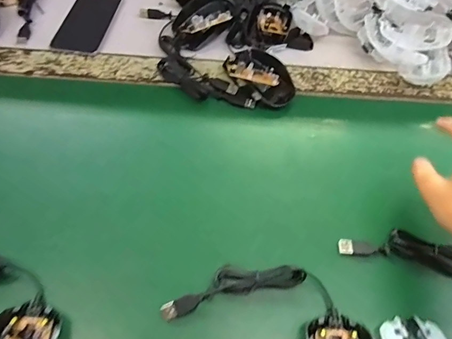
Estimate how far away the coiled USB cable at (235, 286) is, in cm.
34.0
